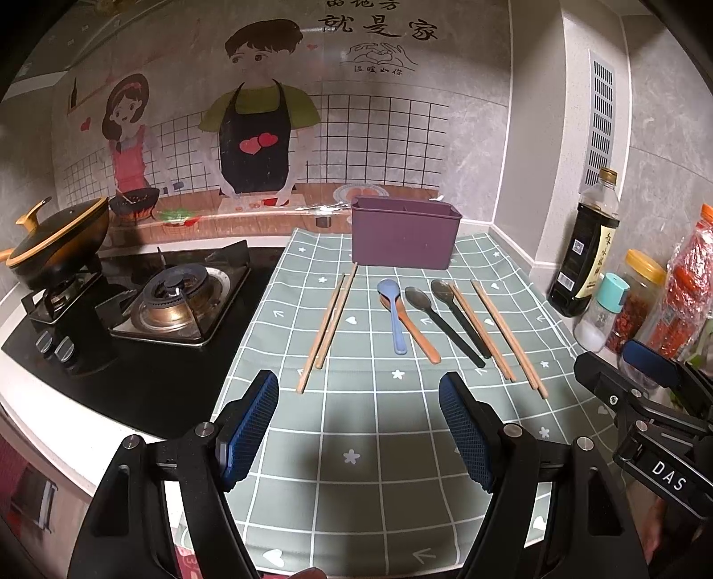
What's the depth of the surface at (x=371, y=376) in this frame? about 0.281 metres
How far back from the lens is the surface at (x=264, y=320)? about 0.338 metres
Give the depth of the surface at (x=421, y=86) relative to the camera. about 0.410 metres
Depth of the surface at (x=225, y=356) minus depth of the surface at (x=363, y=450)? about 0.075 metres
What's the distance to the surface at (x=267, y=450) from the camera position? about 0.202 metres
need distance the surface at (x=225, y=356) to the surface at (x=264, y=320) about 0.074 metres
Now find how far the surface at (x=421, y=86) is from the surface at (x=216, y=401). about 0.616 metres
